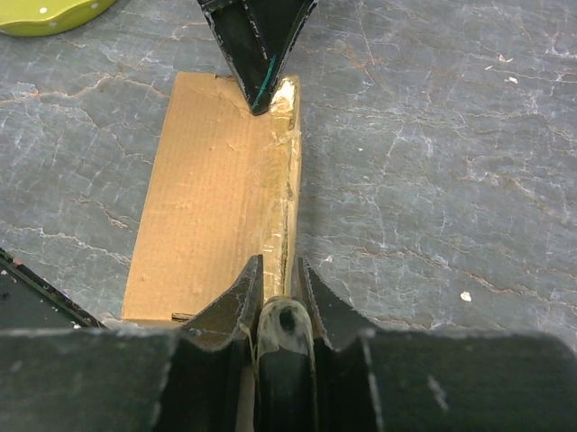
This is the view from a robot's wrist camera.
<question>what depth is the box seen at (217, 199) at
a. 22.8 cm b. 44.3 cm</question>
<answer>a.</answer>
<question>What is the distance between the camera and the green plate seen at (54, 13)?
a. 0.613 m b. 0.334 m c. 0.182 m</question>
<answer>b.</answer>
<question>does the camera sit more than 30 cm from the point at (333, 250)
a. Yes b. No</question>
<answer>b.</answer>
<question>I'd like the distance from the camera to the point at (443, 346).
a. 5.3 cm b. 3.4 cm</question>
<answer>b.</answer>
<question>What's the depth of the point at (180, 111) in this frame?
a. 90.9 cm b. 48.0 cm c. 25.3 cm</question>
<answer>c.</answer>
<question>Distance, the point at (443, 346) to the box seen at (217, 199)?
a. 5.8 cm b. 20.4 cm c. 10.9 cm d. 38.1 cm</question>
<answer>b.</answer>
